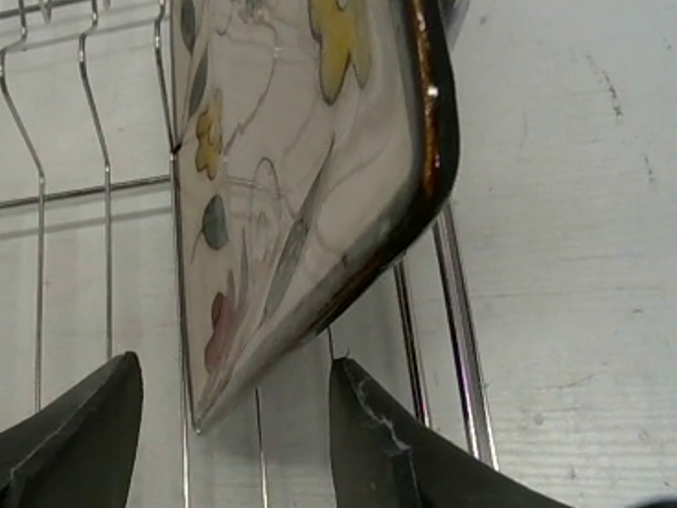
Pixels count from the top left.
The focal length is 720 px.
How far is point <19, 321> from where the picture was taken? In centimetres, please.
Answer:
Roughly 31.7 centimetres.
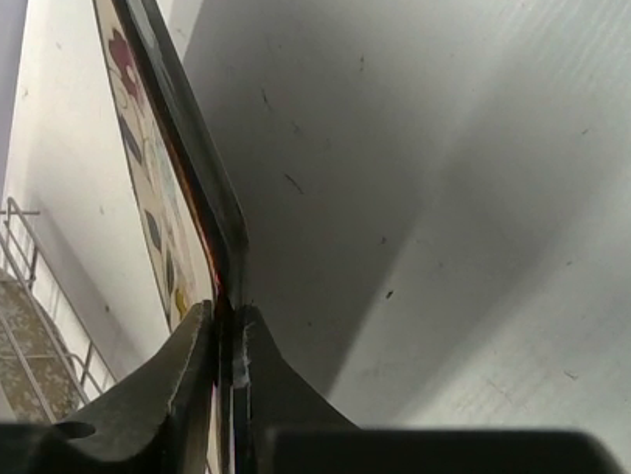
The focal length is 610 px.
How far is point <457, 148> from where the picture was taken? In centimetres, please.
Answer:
Roughly 22.1 centimetres.
